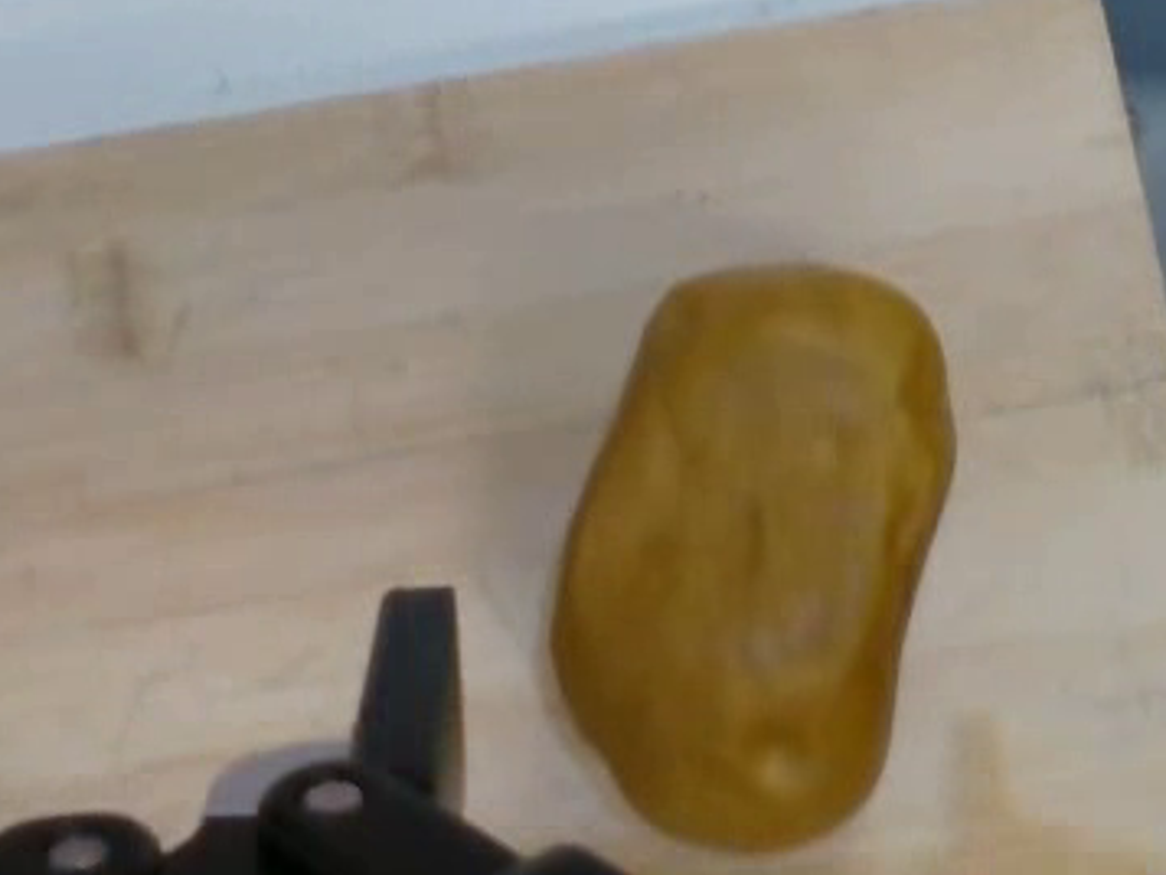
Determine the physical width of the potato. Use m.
roughly 0.054 m

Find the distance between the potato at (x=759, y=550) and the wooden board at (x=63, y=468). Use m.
roughly 0.136 m

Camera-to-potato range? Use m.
roughly 0.298 m

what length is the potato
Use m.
roughly 0.093 m

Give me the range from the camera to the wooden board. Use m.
roughly 0.362 m

